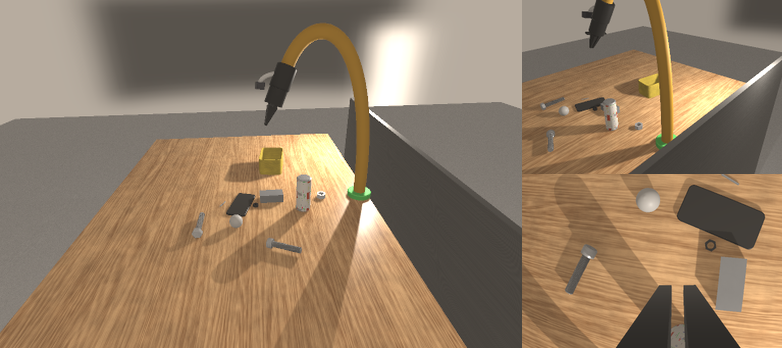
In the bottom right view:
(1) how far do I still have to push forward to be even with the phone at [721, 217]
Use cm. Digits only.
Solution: 31.7
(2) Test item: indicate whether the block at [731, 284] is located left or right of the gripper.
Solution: right
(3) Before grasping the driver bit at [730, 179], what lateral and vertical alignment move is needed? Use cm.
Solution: right: 10.0, up: 3.1
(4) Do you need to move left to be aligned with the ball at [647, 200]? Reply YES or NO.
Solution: YES
